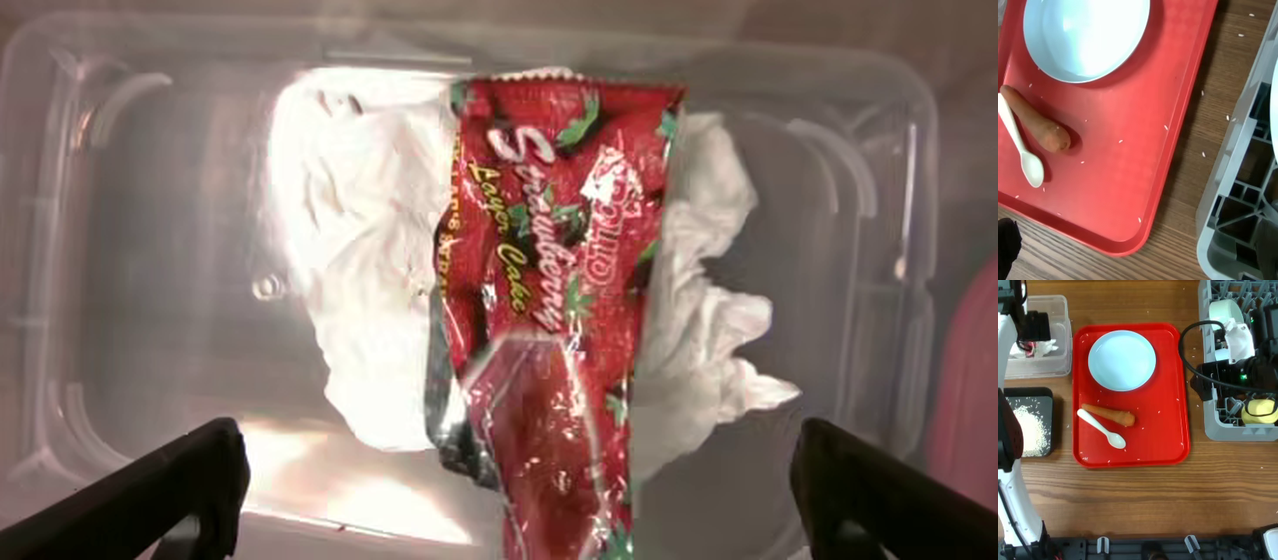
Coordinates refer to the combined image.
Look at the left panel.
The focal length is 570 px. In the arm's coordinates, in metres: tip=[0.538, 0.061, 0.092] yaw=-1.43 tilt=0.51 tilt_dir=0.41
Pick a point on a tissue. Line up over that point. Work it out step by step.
Tissue: pixel (358, 228)
Where the gripper would land: (546, 389)
Offset right in the image ≈ -0.063 m
Offset up in the image ≈ 0.042 m
Image right, in the arm's axes = (cos(yaw), sin(yaw)) = (cos(-1.43), sin(-1.43)) = (0.140, -0.990)
Image up, in the arm's axes = (-sin(yaw), cos(yaw)) = (0.990, 0.140)
Move = offset right × image right + offset up × image up = -0.063 × (0.140, -0.990) + 0.042 × (0.990, 0.140) = (0.033, 0.068) m
Target = tip + move = (0.538, 0.061) + (0.033, 0.068) = (0.571, 0.129) m
Distance to move = √(0.033² + 0.068²) = 0.076 m
Lined up before the move (within 0.02 m)? 0.076 ≥ 0.02, so no
